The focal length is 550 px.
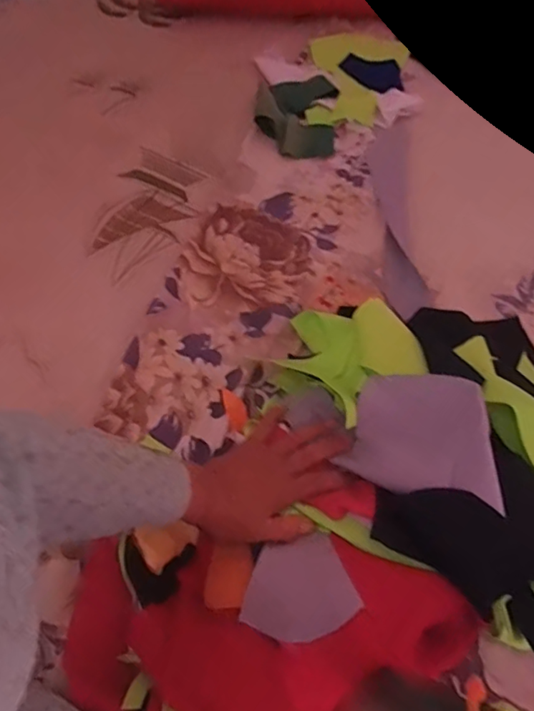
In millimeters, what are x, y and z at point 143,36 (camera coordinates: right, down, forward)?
(-194, -501, 859)

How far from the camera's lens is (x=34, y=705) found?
0.412 meters

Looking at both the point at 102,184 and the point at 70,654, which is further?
the point at 102,184

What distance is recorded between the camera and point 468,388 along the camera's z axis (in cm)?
46.3

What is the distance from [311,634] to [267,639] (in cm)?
3.6

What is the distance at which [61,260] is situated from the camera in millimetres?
670

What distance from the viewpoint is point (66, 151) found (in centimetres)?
73.6

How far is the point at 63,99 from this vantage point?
76.9 cm

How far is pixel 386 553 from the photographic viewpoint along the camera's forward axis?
18.44 inches

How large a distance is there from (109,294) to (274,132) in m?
0.332

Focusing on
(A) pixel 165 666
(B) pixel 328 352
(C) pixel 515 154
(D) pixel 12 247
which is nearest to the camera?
(A) pixel 165 666

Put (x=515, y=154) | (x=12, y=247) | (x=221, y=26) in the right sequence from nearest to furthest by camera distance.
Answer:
(x=12, y=247), (x=515, y=154), (x=221, y=26)

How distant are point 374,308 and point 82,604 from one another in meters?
0.403

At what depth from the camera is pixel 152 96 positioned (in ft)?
2.629

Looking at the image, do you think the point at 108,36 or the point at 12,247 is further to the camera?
the point at 108,36

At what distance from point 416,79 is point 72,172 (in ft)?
1.826

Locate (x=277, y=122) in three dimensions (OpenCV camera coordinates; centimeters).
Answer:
(1.5, -32.8, 77.0)

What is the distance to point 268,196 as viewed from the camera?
29.40 inches

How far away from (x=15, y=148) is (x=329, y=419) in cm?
55.6

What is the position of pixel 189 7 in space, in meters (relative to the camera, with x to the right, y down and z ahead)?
(-0.129, -0.577, 0.906)

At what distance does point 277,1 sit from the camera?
3.077 ft

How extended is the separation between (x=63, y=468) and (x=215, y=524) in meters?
0.162

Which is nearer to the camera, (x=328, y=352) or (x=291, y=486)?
(x=291, y=486)
